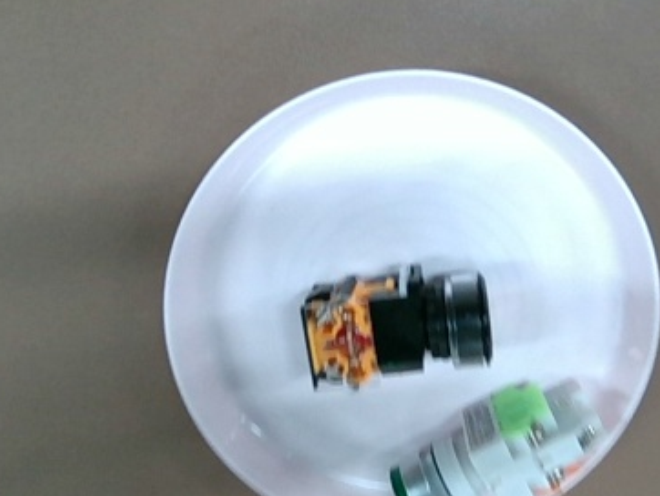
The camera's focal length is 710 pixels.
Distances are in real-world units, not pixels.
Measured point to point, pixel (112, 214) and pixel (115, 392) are 7.5 centimeters apart.
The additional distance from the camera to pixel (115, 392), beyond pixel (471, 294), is 4.7 centimeters.
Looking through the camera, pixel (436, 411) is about 28.5 centimeters away.
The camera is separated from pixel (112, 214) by 28.2 centimeters.
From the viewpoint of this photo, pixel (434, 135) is 25.7 centimeters away.
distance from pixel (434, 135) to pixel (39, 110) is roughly 14.6 centimeters
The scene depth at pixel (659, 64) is 24.9 centimeters.
